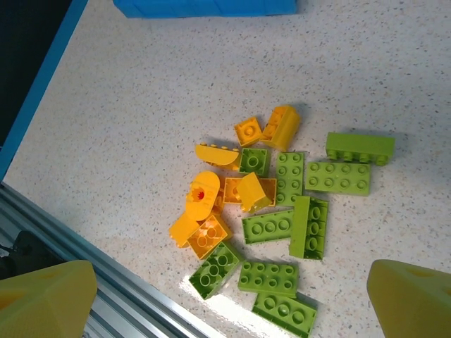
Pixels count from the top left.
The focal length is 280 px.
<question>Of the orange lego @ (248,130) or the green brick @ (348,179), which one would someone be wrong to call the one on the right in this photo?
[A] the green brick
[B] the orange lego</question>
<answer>B</answer>
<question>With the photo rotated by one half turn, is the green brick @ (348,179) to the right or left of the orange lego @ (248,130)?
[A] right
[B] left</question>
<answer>B</answer>
